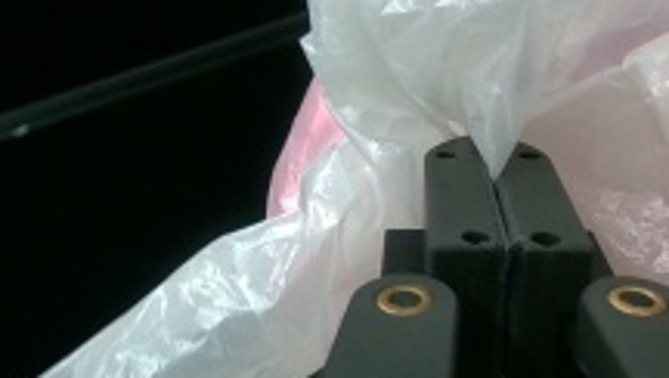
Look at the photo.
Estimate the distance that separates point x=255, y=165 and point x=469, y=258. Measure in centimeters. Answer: 118.3cm
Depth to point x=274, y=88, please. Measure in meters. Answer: 1.189m
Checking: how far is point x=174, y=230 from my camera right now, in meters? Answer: 1.289m
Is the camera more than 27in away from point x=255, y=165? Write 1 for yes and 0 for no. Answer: 1
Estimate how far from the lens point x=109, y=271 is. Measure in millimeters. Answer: 1310mm
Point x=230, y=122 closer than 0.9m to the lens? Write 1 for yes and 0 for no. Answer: 0
